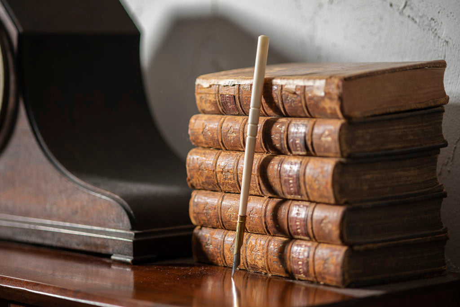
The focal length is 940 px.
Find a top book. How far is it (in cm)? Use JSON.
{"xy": [325, 89], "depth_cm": 68.6}
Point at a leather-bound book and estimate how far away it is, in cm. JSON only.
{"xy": [321, 217], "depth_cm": 69.9}
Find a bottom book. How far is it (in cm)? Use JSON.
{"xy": [325, 257], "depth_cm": 70.0}
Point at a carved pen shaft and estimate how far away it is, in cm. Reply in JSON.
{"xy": [250, 141], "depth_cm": 73.2}
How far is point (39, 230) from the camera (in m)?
0.894
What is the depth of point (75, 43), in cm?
96.0
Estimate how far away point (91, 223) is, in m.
0.853
